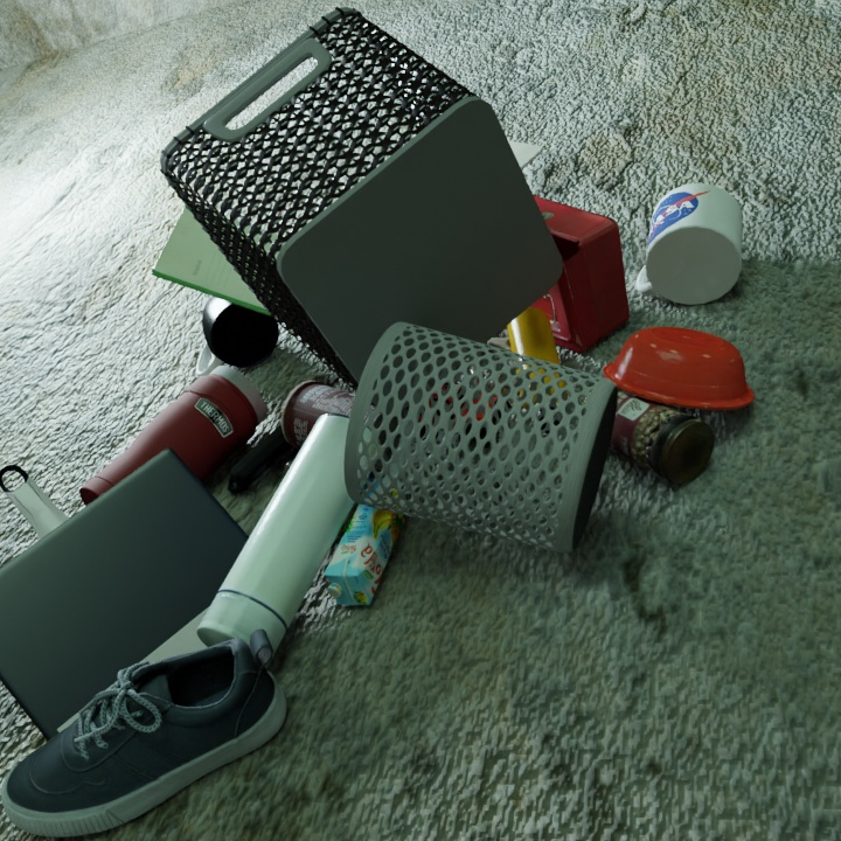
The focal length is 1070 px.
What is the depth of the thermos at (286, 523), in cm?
91.4
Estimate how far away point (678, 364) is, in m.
0.917
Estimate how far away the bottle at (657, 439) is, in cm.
91.6
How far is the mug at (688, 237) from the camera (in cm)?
110.4
